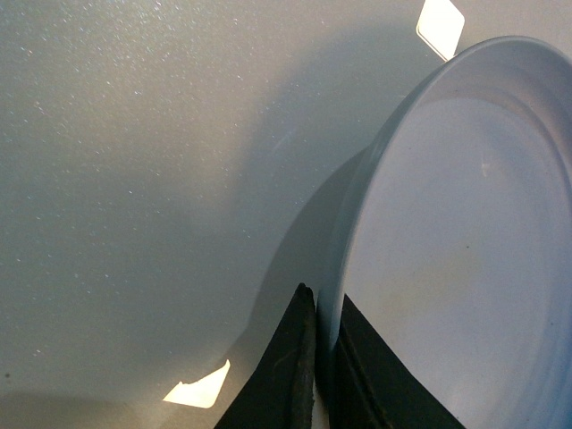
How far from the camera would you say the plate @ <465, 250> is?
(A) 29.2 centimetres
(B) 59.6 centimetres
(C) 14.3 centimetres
(C)
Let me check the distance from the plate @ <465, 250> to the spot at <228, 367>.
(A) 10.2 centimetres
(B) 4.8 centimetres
(A)
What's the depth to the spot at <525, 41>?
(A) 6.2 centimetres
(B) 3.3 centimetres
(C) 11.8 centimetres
(C)
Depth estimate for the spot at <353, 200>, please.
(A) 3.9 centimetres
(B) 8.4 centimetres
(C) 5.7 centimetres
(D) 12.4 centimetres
(B)
